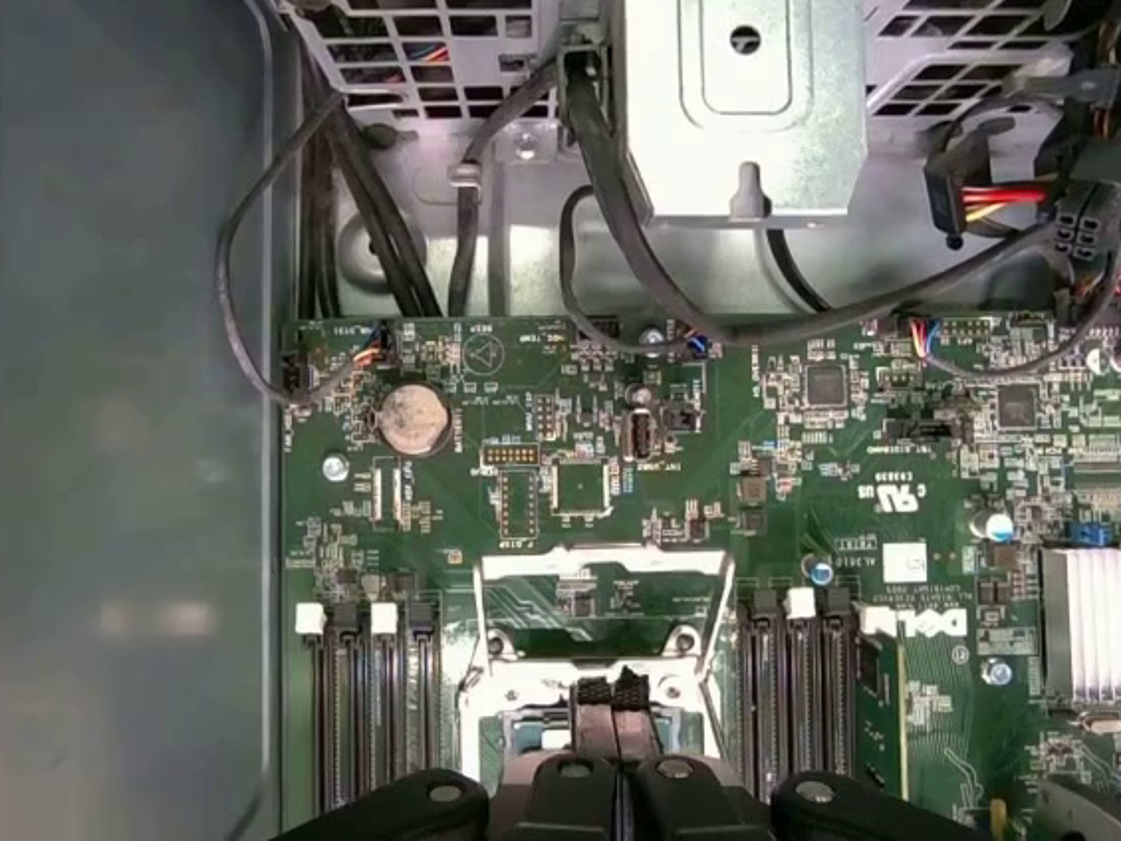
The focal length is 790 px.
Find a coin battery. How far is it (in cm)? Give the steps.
Pixel: (409, 419)
Edges: (394, 451), (431, 390)
Span in pixels = sqrt((431 - 394)^2 + (451 - 390)^2) = 71 px
Physical span: about 2.1 cm
Depth = focal length * physical span / span in pixels = 790 * 2.1 / 71 = 23.4 cm
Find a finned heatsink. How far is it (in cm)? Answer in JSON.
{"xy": [1114, 613], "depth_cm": 22.1}
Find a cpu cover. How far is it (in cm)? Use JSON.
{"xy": [542, 564], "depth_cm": 23.1}
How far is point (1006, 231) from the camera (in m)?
0.221
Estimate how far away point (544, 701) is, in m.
0.224
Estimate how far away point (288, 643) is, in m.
0.229
